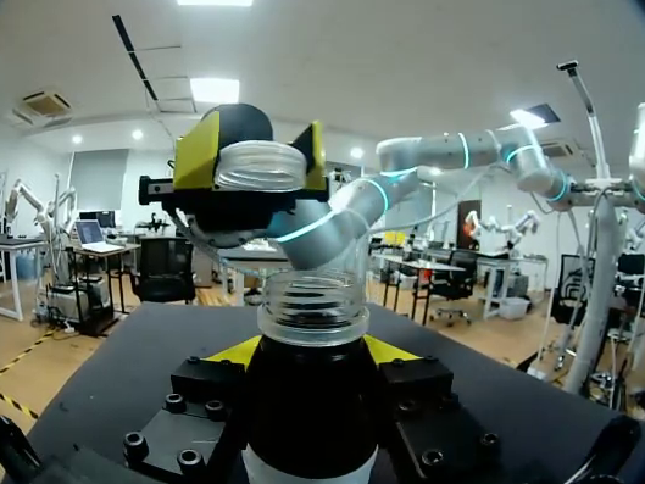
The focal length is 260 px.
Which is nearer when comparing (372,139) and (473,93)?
(473,93)

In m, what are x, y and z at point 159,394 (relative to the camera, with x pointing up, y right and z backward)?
(-0.201, -0.207, -0.242)

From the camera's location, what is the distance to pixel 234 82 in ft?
5.90

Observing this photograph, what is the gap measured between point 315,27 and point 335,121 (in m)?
1.53

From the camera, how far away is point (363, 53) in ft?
4.99

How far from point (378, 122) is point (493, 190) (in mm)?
3530

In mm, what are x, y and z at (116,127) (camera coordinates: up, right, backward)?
(1376, -2442, -2128)

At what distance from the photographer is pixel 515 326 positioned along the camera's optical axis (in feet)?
8.47

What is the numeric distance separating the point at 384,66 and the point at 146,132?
2797 mm

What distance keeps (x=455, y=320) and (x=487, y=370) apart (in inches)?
122.72

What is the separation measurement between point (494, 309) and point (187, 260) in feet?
13.07

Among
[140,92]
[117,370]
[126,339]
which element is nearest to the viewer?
[117,370]

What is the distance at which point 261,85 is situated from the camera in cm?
197.8

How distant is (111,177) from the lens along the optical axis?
2.81 meters

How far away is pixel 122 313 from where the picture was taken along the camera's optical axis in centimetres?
168.0

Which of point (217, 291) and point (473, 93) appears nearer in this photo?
point (473, 93)

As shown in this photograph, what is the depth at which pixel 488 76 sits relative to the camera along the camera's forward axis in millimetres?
1482

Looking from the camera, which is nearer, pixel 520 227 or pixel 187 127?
pixel 187 127

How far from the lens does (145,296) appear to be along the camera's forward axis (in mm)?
1330

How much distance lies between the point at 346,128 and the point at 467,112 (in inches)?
58.15

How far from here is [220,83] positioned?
1.78 meters

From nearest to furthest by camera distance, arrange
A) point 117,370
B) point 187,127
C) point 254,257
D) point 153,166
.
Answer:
point 117,370
point 254,257
point 187,127
point 153,166

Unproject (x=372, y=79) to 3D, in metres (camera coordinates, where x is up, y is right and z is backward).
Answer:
(1.387, 0.452, -1.881)
